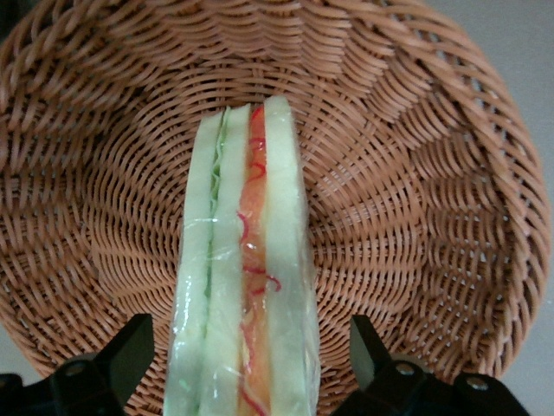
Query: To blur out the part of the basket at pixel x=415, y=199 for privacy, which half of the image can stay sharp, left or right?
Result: left
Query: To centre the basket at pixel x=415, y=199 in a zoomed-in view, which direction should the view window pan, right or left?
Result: right
